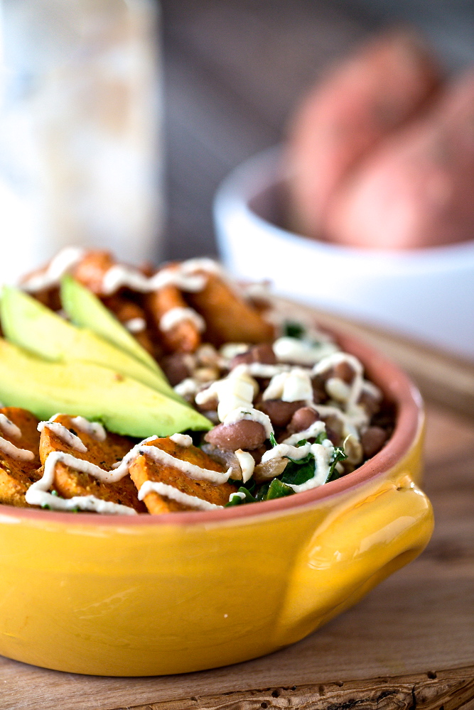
Q: Which one is deeper in the image, the avocado slice at x=101, y=320 or the pinto bean at x=237, y=435?
A: the avocado slice
Q: Measure the pinto bean at x=237, y=435 to the avocado slice at x=101, y=320, straight line. (Unit: cm)
A: about 7.4 cm
Q: Which one is deeper in the image, the raw sweet potato at x=352, y=119 or the bowl handle at x=355, y=554?
A: the raw sweet potato
Q: Distance from the bowl handle at x=355, y=554 to the raw sweet potato at x=352, y=119 in cm?
A: about 30.4 cm
Q: I wonder if point x=252, y=334 is further away from the camera than point x=146, y=600. Answer yes or no.
A: yes
Q: Which sits closer to the camera, point x=37, y=347 or point x=52, y=475, in this frame?
A: point x=52, y=475
Q: What distance is there between point x=146, y=600 and point x=37, y=347 in cm?
A: about 10.1 cm
